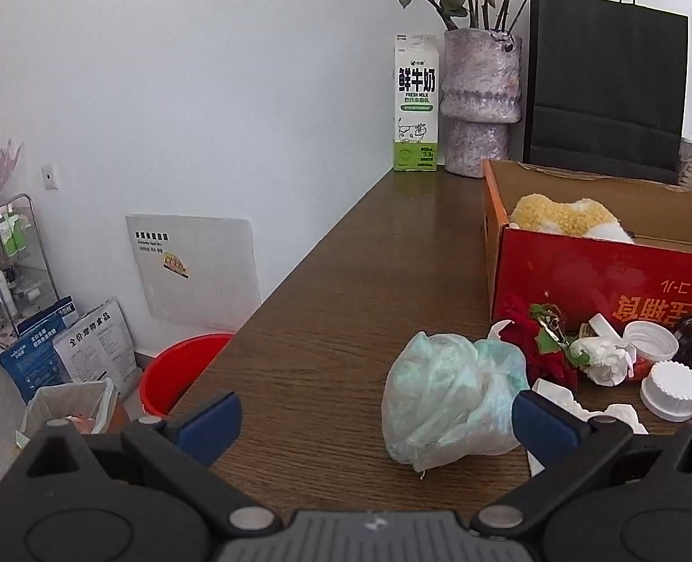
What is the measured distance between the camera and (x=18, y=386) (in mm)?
1043

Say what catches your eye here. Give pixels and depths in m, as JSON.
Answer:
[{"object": "pale green bag", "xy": [450, 393], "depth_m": 0.152}]

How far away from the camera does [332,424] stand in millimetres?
209

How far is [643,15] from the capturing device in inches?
17.15

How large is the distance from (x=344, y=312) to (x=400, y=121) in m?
0.458

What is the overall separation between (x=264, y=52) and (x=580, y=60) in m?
0.593

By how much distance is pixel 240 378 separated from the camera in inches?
9.62

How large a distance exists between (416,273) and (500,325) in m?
0.117

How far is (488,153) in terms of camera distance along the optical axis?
2.055 ft

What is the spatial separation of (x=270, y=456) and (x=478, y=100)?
0.579 meters

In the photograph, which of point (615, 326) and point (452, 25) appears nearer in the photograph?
point (615, 326)

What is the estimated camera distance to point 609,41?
1.576 ft

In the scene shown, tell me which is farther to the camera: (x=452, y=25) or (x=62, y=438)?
(x=452, y=25)

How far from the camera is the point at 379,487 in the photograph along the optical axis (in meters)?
0.173

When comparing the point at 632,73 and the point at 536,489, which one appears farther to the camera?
the point at 632,73

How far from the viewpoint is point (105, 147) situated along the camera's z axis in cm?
100.6

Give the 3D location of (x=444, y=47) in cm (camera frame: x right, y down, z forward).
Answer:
(15.1, -37.5, 59.3)

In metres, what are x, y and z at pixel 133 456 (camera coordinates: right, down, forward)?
(-0.049, 0.039, 0.083)
